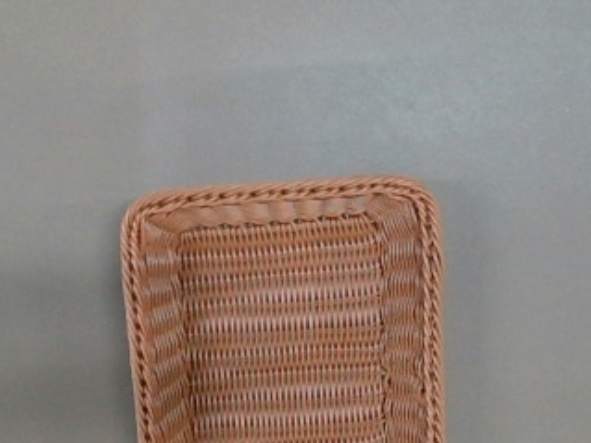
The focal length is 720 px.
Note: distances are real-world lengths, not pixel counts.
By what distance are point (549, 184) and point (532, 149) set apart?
0.03 metres

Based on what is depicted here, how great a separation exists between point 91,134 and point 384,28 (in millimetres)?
252

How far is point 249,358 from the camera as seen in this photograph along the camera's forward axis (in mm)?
609

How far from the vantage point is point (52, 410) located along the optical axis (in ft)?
1.99

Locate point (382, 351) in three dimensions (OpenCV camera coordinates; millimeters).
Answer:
(74, 112, 610)

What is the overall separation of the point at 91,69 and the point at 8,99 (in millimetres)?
73

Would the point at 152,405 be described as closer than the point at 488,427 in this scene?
Yes

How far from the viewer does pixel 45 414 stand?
60.5 cm

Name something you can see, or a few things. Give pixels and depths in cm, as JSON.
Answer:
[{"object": "basket", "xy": [286, 382], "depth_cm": 61.1}]

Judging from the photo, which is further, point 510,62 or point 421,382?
point 510,62

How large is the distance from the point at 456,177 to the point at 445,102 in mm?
61

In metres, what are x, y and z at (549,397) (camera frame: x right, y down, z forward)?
(0.219, 0.153, 0.617)

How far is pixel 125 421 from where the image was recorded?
608mm

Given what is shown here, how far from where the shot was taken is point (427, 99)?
597mm

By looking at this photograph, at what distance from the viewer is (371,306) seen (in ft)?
1.99

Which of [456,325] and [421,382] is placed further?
[456,325]

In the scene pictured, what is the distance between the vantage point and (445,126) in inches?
23.60

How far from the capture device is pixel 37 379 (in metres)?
0.60
